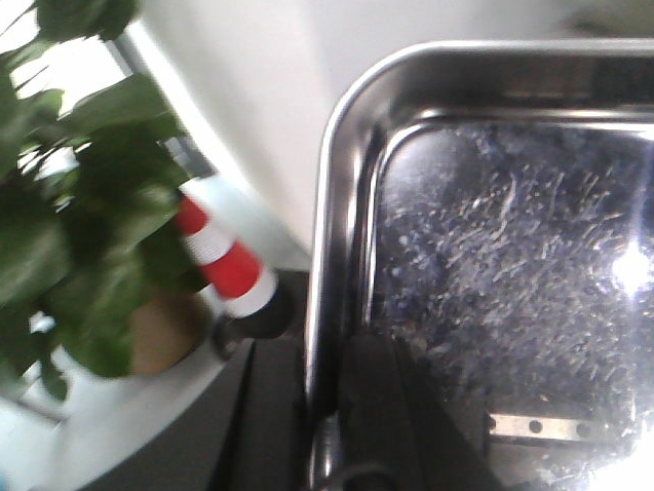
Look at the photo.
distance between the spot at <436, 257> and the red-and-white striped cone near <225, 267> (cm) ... 89.2
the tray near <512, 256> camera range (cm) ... 14.4
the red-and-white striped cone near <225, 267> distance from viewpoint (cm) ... 100.6
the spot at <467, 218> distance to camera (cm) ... 14.6
